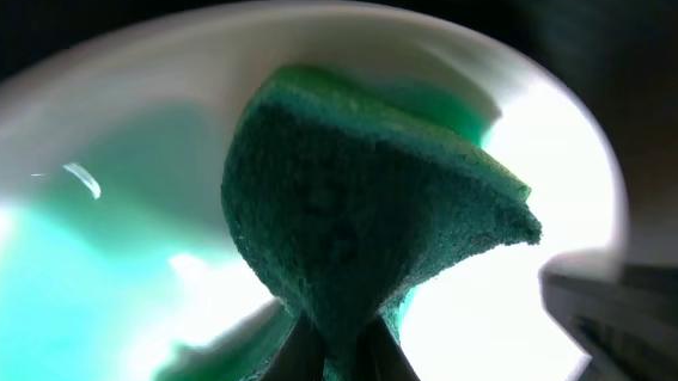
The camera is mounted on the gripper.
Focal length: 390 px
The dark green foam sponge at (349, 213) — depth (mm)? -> about 81 millimetres
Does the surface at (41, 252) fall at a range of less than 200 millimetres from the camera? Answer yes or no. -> yes
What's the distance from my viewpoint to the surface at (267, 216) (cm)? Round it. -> about 9 centimetres
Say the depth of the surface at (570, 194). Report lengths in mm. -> about 133 millimetres
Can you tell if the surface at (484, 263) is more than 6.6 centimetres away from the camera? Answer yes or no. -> yes
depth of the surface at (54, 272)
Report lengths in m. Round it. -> about 0.10 metres
